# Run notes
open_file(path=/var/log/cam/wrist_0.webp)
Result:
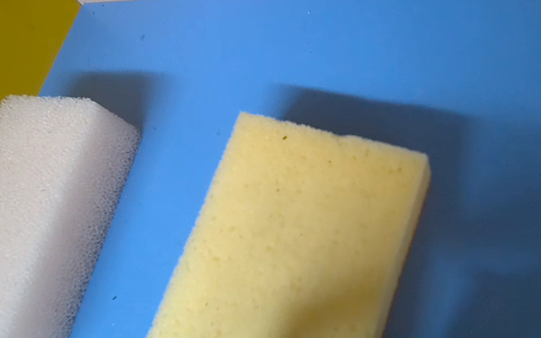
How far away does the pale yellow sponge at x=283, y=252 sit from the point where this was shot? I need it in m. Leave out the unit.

0.110

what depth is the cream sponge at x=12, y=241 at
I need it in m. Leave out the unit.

0.163

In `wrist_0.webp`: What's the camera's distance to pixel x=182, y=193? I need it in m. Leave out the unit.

0.167

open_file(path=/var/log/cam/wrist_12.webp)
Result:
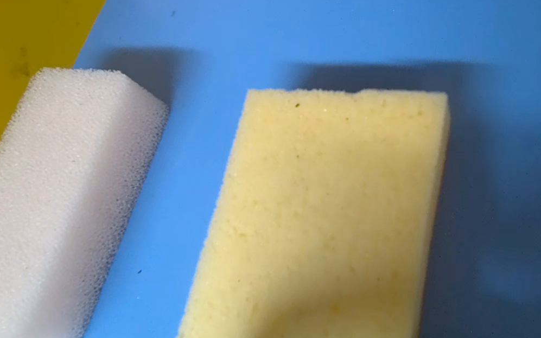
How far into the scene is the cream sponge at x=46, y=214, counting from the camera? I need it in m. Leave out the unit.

0.161

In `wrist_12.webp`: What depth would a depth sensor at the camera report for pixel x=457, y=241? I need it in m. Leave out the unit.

0.104

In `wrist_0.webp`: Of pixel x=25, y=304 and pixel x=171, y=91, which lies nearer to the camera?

pixel x=25, y=304

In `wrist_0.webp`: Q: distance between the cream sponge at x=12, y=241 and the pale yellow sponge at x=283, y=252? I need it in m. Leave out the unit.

0.118

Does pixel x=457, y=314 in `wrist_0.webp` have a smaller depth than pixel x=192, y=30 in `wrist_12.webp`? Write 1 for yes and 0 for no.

1

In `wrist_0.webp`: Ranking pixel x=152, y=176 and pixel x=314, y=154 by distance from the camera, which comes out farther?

pixel x=152, y=176

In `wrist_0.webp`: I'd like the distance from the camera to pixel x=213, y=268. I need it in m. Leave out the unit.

0.119

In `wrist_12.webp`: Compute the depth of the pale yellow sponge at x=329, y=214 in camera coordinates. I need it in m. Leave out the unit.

0.104

